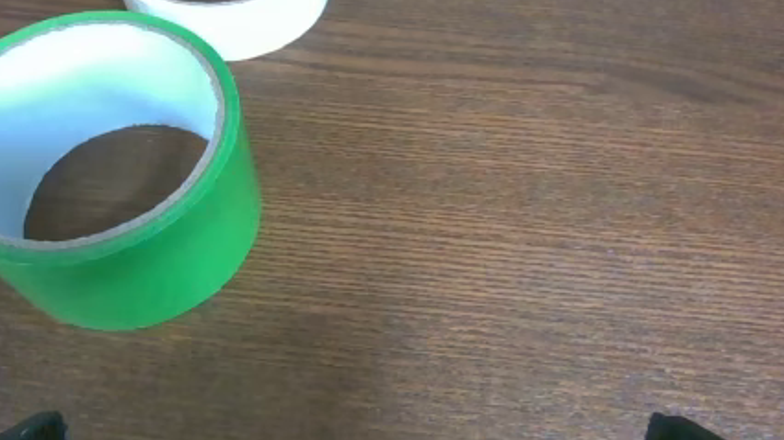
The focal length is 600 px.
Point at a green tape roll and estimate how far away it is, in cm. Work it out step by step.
Location: (96, 72)
Opposite edges: (50, 21), (117, 328)
Span in pixels = sqrt((117 - 50)^2 + (328 - 21)^2) = 314 px
True span ≈ 9.8 cm
Depth = focal length * true span / span in pixels = 600 * 9.8 / 314 = 18.7 cm
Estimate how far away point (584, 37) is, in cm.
25.8
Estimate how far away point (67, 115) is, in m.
0.21
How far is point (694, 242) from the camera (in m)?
0.21
